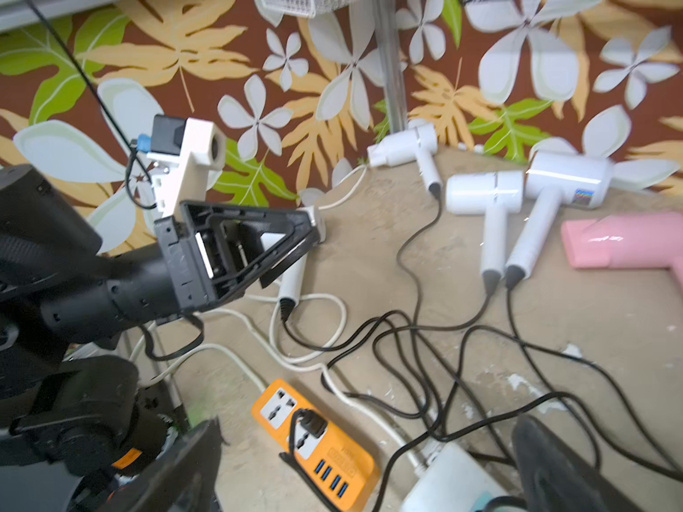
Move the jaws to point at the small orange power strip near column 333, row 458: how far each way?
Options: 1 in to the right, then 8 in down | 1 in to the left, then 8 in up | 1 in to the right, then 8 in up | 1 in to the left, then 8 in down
1 in to the left, then 8 in down
